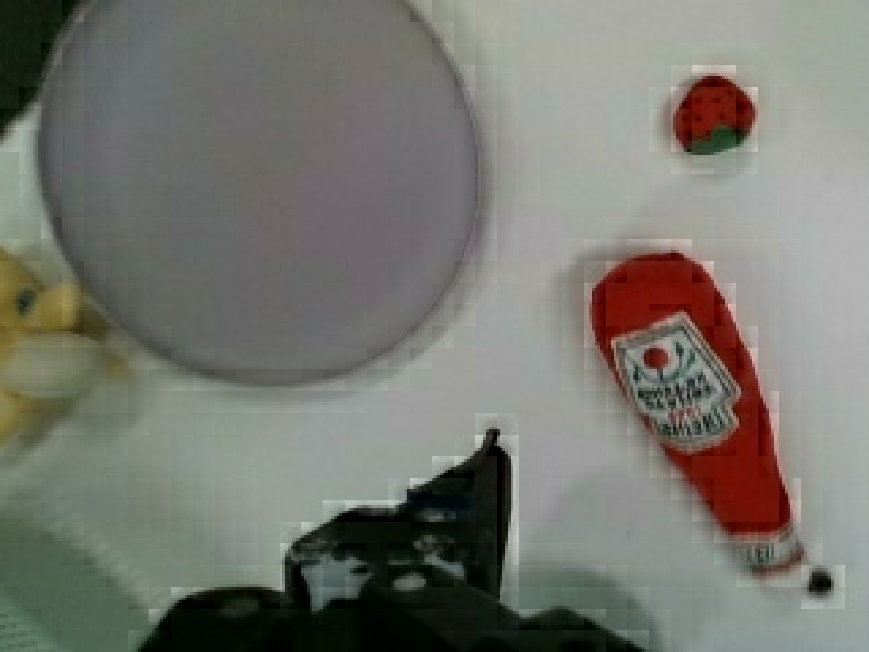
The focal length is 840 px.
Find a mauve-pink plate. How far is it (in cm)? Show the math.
Position in the image: (253, 175)
Edges: (42, 192), (482, 192)
Apparent size = 482 - 42 = 440 px
Real size: about 22.1 cm
Depth = focal length * real size / apparent size = 840 * 22.1 / 440 = 42.2 cm
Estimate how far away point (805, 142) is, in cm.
47.2
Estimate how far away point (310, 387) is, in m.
0.461
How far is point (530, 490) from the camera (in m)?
0.466
